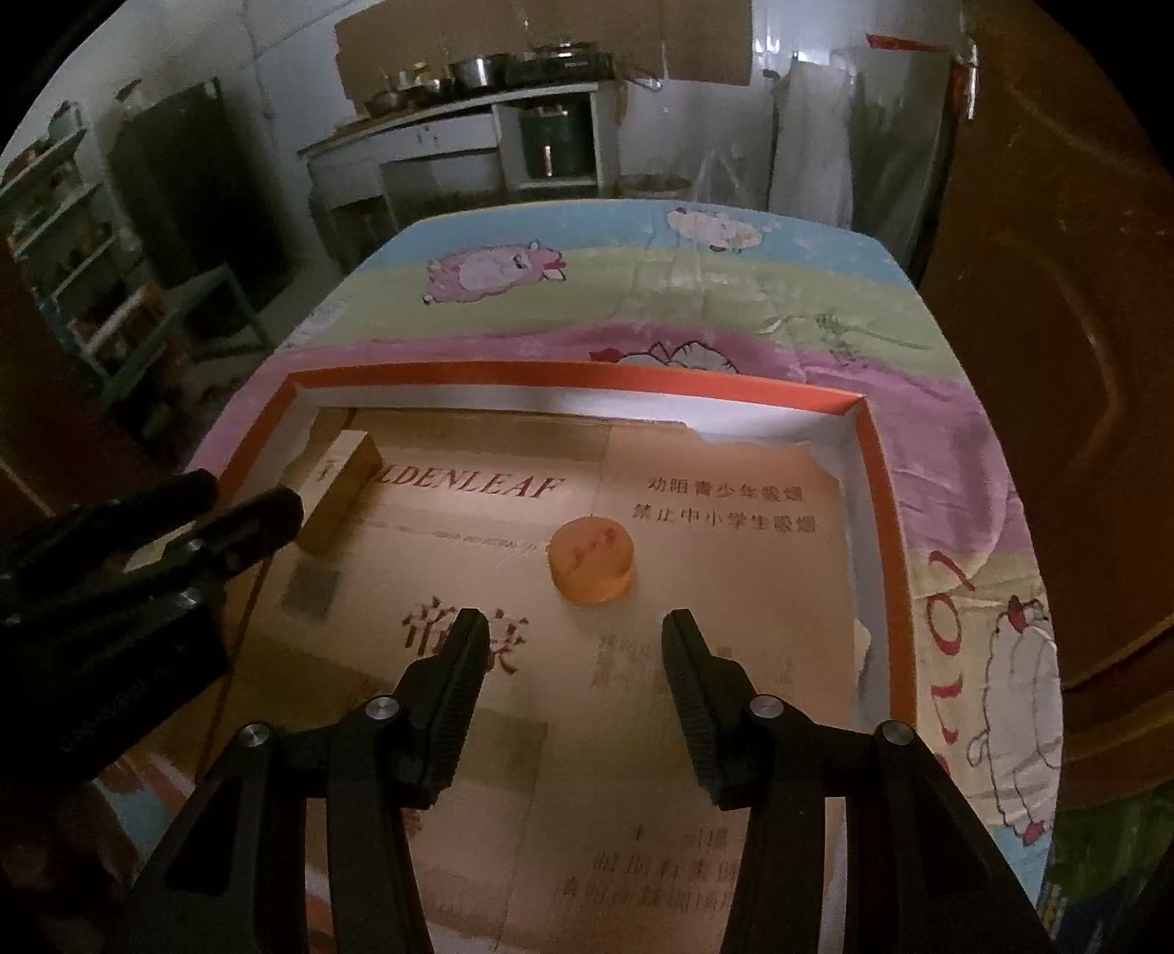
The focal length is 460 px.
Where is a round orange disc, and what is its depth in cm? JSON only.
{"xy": [588, 551], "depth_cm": 15.5}
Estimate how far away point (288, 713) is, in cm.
14.2
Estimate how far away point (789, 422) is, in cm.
18.1
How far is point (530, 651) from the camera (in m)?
0.15
